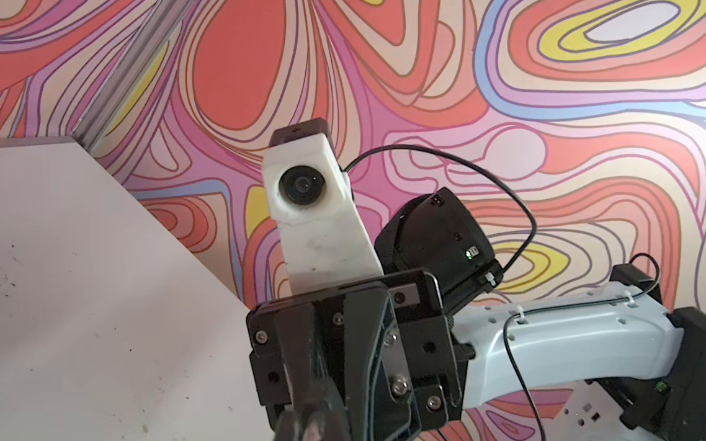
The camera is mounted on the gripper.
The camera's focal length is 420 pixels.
Comparing how far the surface at (433, 316) and the surface at (384, 170) are from the camera, the farther is the surface at (384, 170).
Comparing how far the surface at (525, 287) and the surface at (424, 427) are from the camera, the farther is the surface at (525, 287).
Comparing how far the surface at (499, 123) and the surface at (444, 252) are from the camera, the farther is the surface at (499, 123).
The estimated distance from the surface at (525, 287) to the surface at (101, 118) is 80.3 centimetres.
